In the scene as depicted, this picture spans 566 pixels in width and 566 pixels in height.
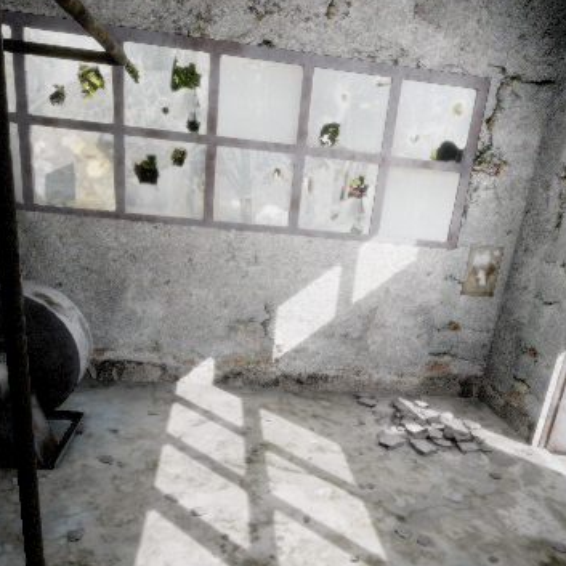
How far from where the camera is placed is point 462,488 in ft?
20.0

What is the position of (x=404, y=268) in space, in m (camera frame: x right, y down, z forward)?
(2.00, -0.17, 8.56)

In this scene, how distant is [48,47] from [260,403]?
535 cm

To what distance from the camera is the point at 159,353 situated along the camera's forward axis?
27.6 feet

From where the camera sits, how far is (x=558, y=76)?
321 inches

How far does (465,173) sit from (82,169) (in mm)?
23479

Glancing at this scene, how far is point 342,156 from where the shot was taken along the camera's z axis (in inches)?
321

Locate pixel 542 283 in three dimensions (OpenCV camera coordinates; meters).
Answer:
(3.90, 0.06, 7.76)

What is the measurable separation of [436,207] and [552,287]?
3325 millimetres

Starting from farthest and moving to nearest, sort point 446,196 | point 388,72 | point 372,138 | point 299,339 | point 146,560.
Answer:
1. point 372,138
2. point 446,196
3. point 299,339
4. point 388,72
5. point 146,560

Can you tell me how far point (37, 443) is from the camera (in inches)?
227

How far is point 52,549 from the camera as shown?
14.6ft

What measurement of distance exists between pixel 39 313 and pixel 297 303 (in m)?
3.96

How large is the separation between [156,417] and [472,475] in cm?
445

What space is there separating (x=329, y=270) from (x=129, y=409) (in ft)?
12.5

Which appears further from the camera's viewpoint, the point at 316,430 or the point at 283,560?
the point at 316,430

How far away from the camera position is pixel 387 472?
6.32 metres

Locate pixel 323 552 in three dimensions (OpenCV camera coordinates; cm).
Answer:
(40, 268, 472)

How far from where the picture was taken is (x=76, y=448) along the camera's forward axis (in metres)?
6.22

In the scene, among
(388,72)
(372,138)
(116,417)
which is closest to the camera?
(116,417)

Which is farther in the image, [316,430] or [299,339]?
[299,339]

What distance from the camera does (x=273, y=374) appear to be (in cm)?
868

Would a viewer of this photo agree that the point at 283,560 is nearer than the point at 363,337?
Yes
